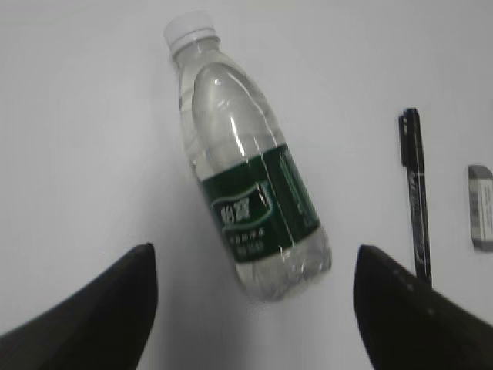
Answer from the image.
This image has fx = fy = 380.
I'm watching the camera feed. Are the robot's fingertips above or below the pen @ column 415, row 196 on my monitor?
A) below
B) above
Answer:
A)
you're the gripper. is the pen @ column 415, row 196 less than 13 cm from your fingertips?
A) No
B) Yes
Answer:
A)
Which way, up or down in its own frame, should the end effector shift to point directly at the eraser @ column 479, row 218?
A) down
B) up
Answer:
A)
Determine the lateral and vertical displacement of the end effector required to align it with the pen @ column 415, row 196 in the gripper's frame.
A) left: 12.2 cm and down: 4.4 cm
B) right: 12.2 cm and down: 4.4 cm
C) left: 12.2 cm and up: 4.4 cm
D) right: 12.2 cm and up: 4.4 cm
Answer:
B)
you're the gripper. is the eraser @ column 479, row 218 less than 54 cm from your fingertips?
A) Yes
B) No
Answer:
A)
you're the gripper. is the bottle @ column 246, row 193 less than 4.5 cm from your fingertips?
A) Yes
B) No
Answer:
B)
